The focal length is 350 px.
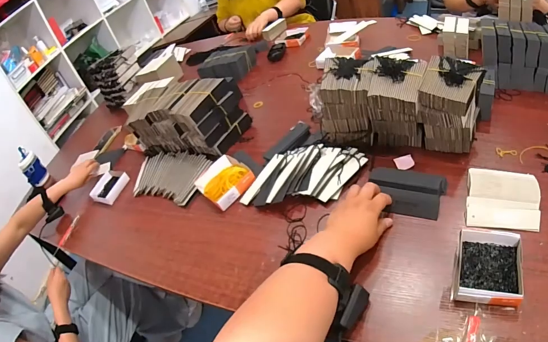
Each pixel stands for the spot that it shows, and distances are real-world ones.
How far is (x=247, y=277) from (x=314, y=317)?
0.22 meters

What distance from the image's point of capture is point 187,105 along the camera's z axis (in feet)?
2.66

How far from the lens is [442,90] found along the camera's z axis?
54.6 cm

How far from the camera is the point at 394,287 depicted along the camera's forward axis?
18.30 inches

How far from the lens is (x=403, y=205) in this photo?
0.56m

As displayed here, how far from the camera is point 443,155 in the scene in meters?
0.63

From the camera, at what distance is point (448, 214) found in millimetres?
530

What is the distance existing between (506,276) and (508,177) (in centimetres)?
19.6

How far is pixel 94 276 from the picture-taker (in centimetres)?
96.3

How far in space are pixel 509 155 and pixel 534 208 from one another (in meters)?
0.16

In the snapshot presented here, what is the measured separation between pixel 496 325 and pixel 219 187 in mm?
585

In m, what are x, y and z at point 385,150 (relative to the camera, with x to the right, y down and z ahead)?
(0.225, -0.045, 0.681)

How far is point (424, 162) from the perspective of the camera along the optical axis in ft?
2.06

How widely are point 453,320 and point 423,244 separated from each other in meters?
0.14

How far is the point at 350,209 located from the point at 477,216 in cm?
21.5

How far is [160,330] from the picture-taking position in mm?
1118

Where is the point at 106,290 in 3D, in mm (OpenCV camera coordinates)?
(-541, 339, 949)

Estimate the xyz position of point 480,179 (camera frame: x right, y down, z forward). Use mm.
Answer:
(351, 3, 520)
